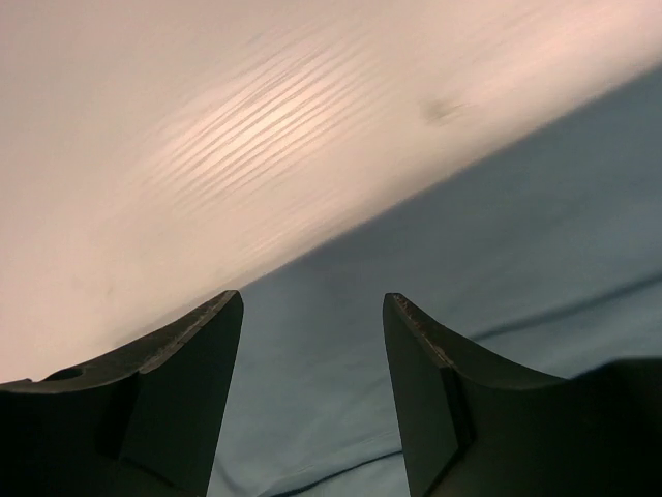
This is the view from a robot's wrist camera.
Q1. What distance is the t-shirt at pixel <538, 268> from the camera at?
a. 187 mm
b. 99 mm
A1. a

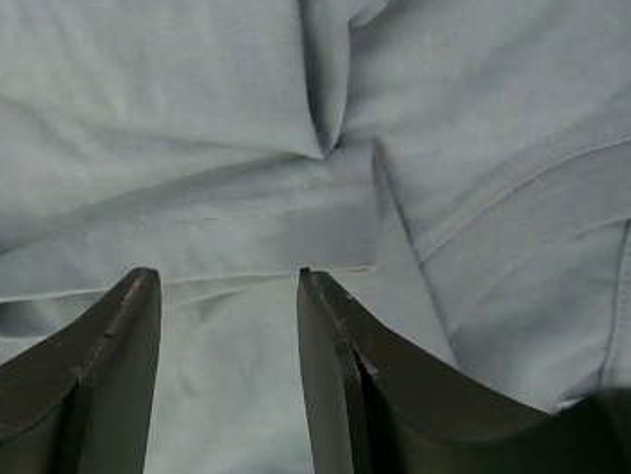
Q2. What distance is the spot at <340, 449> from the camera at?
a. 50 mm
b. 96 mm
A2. b

